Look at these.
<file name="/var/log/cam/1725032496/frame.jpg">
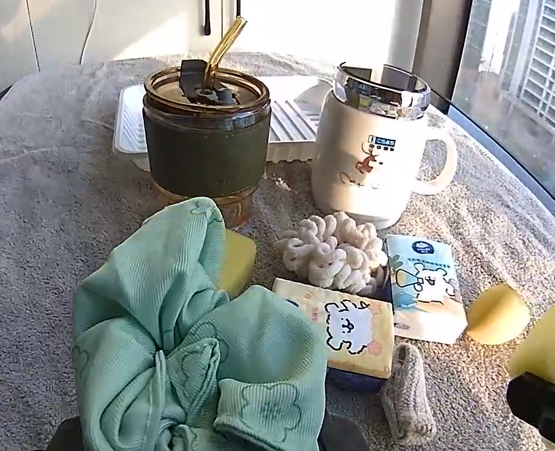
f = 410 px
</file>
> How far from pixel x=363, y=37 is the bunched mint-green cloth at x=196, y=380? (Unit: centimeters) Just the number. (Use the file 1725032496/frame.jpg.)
93.3
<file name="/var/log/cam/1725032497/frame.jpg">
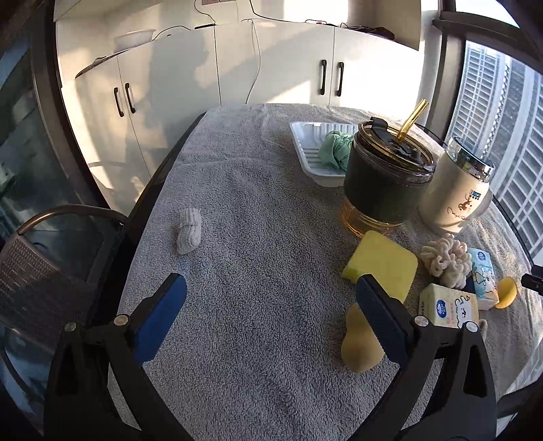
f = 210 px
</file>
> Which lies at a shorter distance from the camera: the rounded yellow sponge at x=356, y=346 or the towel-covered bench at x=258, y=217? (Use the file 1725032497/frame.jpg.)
rounded yellow sponge
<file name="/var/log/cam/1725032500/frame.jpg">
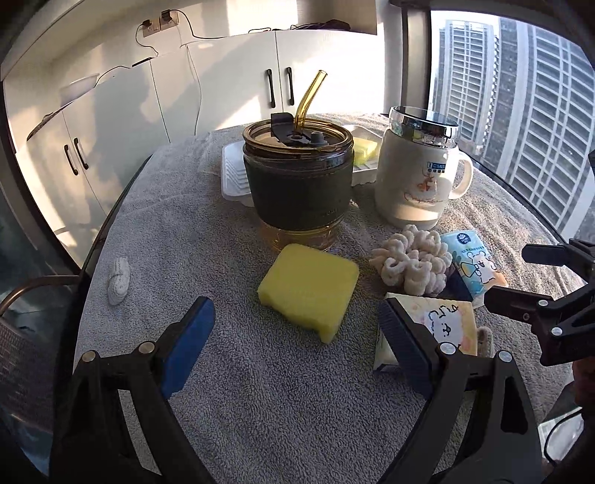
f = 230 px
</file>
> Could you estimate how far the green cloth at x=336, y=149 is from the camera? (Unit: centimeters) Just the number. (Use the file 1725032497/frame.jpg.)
28.6
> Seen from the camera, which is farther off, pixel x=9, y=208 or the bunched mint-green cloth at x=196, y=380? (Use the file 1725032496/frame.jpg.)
pixel x=9, y=208
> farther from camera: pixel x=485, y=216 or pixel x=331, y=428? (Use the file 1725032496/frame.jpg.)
pixel x=485, y=216
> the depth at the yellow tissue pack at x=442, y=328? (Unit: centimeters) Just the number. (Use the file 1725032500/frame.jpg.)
12.5
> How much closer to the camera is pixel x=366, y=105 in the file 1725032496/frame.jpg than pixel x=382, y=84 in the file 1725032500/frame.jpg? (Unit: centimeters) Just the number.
38.5
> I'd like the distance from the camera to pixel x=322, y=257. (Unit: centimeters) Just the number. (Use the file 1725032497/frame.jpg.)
20.3
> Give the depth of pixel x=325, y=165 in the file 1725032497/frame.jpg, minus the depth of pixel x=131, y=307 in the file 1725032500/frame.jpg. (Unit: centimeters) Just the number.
13.7
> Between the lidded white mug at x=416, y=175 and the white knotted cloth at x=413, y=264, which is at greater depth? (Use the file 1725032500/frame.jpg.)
lidded white mug
